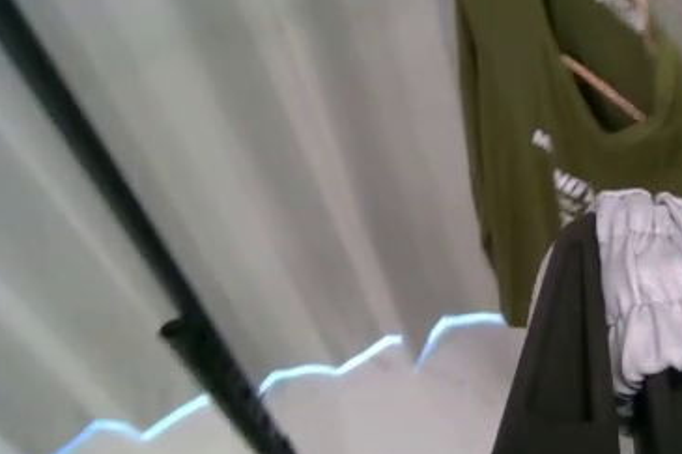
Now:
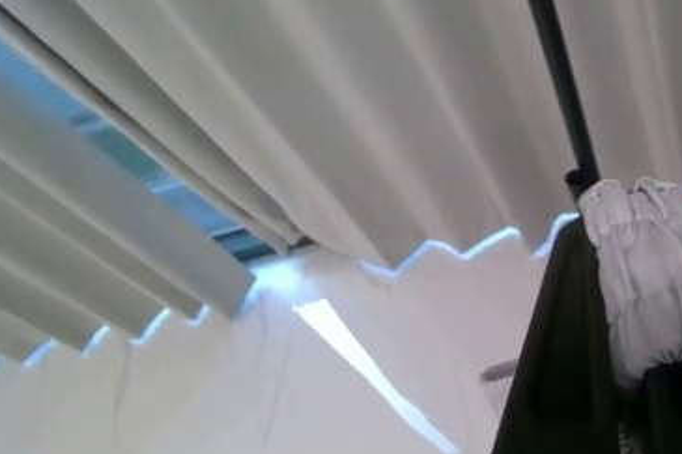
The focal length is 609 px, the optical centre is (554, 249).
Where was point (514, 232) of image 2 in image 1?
[208, 401]
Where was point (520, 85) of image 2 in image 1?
[200, 231]
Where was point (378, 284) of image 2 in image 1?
out of view
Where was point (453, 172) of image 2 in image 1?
[121, 335]
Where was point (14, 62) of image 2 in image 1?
out of view
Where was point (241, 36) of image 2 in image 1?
out of view
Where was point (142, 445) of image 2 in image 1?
out of view
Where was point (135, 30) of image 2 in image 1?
out of view
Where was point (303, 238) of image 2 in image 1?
out of view
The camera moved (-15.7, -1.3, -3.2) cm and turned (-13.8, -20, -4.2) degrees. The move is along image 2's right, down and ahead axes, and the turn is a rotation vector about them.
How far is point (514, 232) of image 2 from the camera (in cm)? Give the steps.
Same point in image 1: (208, 401)
Lens distortion: small
With the camera's turn undone = (208, 401) rotated by (13.8, 20, 4.2) degrees = (453, 226)
Parallax in x = 453 - 514 = -61 px
Pixels from centre = 453 - 554 = -101 px
Depth = (focal length * move right - pixels from centre * move ahead) / parallax = (609 * (-15.7) - (-101) * (-3.2)) / (-61) = (-9561.3 - 323.2) / (-61) = -9884.5 / (-61) = 162.0 cm
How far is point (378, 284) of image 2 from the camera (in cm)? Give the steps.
Same point in image 1: out of view, so can't triangulate
Estimated depth ≈ 165.1 cm
